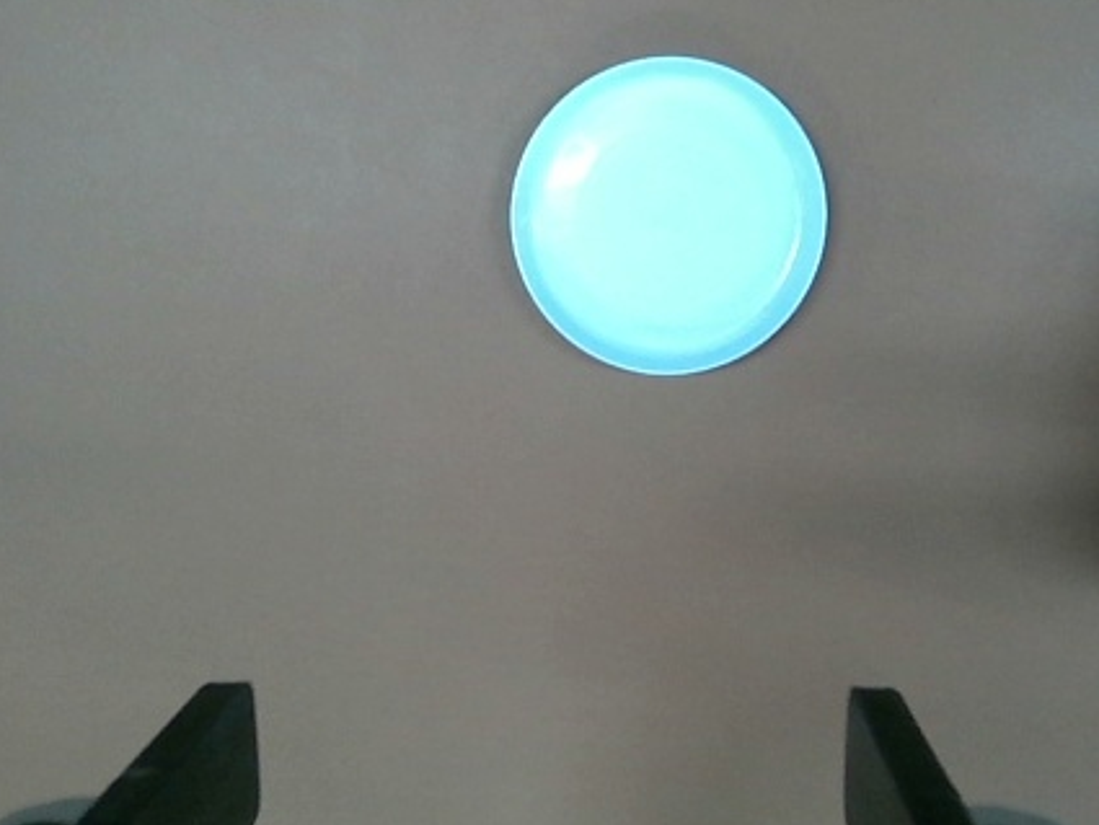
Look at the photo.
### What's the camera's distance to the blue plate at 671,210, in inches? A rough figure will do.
The blue plate at 671,210 sits about 24 in away.

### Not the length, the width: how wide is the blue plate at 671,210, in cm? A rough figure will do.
About 19 cm across.

